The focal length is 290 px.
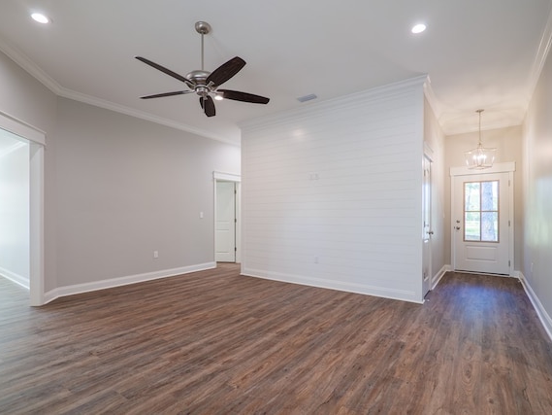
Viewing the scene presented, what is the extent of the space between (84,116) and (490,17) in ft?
18.1

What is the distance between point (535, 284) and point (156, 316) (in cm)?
515

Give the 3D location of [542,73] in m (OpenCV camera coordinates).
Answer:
(3.25, -1.63, 3.65)

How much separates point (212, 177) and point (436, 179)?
4.66m

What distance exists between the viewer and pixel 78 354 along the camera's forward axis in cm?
260

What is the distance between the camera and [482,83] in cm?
429

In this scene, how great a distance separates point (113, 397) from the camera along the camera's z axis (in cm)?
201

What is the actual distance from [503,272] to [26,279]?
9.27 meters

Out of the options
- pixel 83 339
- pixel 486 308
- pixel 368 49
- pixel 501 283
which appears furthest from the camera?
pixel 501 283

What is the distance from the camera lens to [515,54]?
3.56m

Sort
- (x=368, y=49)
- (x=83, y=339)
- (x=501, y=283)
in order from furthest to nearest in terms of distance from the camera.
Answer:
1. (x=501, y=283)
2. (x=368, y=49)
3. (x=83, y=339)

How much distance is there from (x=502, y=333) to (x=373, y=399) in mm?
2113

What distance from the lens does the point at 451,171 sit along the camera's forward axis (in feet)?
21.8

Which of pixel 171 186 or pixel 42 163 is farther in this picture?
pixel 171 186

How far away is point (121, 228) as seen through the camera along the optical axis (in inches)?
201

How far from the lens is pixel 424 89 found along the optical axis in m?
4.25

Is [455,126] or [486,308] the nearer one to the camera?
[486,308]

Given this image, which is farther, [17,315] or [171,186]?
[171,186]

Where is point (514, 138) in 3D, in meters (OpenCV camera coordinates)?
(4.89, -1.41, 6.13)

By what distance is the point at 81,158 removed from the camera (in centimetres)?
464

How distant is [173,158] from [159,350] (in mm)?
4137

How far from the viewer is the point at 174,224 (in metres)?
5.93

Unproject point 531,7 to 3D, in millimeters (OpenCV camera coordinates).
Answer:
(2336, -1832, 2743)
